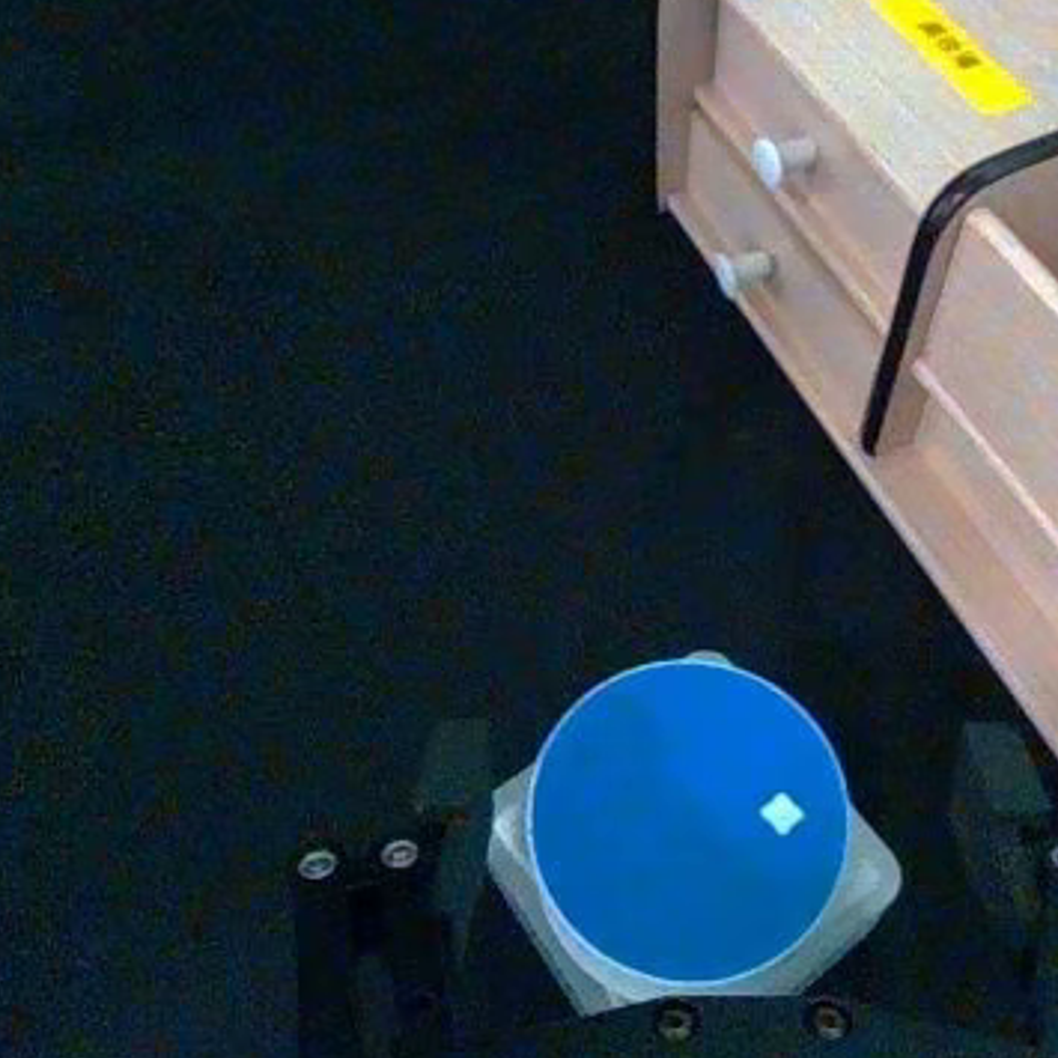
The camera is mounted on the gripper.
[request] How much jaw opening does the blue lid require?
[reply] 0.05 m
